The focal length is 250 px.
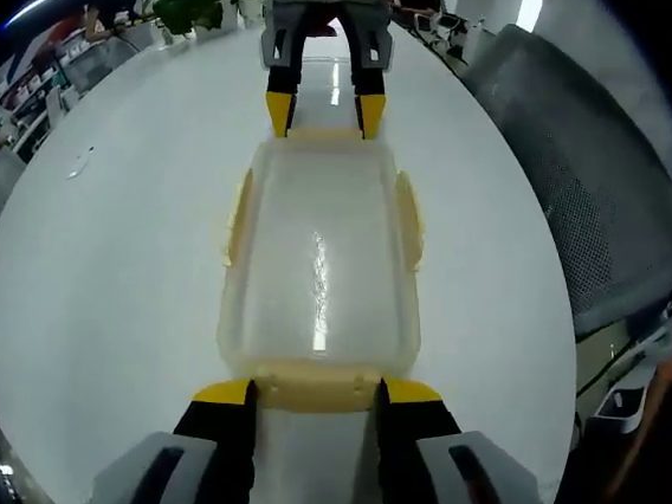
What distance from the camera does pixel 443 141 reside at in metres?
0.217

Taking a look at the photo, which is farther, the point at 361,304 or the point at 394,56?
the point at 394,56

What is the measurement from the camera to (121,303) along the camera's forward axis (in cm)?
12.9

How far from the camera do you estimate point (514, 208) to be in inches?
7.20

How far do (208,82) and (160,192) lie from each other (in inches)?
9.36

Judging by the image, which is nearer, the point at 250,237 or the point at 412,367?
the point at 412,367

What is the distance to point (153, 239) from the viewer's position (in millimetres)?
154

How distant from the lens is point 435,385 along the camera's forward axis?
0.119 meters

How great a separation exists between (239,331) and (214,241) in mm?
65

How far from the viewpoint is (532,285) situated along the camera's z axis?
149 mm

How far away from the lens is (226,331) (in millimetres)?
125

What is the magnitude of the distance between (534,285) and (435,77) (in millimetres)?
346

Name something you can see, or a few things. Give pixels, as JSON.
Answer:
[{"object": "clear food container", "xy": [318, 271]}, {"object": "white table", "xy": [110, 283]}]

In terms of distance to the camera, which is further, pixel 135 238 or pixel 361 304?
pixel 135 238

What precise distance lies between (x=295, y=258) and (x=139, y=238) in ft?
0.440

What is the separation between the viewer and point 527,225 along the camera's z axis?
176 mm

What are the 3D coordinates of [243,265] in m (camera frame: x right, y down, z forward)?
(-0.055, 0.008, 0.142)

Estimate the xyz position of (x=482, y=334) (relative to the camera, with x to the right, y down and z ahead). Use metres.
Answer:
(0.092, 0.050, 0.133)
